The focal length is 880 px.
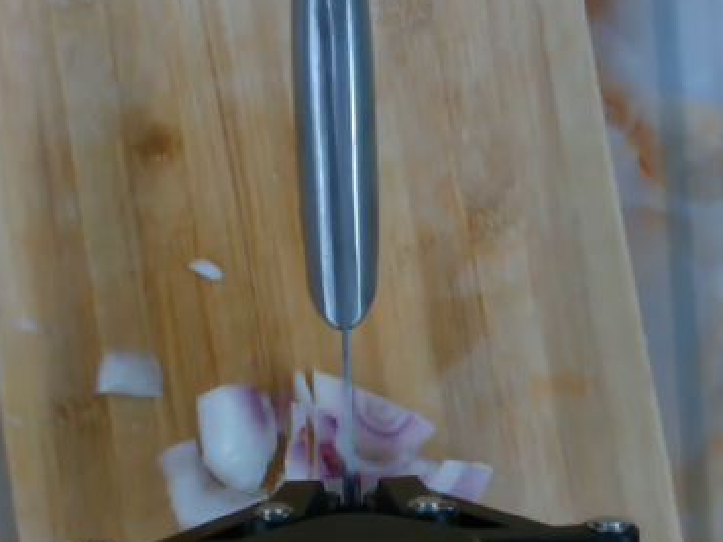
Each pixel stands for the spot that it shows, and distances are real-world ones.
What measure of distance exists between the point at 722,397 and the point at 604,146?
0.359 ft

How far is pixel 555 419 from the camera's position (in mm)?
329

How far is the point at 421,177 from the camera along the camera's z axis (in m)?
0.331

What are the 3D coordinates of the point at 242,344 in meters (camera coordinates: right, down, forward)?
(-0.044, 0.027, 0.327)

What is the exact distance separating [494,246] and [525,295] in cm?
2.2

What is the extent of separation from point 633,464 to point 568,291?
0.068 m

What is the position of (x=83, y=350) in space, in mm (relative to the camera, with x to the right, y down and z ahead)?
(-102, 29, 326)

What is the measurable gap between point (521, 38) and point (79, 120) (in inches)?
6.63

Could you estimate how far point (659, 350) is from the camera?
0.349 meters

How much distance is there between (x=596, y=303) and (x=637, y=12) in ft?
0.392

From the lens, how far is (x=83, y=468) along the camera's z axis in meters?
0.324

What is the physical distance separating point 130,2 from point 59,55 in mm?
33

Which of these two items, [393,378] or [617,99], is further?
[617,99]

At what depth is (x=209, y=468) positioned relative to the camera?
321 millimetres

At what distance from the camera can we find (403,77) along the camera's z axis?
33.3 centimetres

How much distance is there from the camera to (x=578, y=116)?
0.335 m

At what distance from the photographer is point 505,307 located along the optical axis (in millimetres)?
330

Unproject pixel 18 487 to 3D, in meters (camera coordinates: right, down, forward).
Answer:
(-0.124, 0.079, 0.323)

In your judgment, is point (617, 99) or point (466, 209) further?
point (617, 99)

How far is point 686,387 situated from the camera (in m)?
0.349
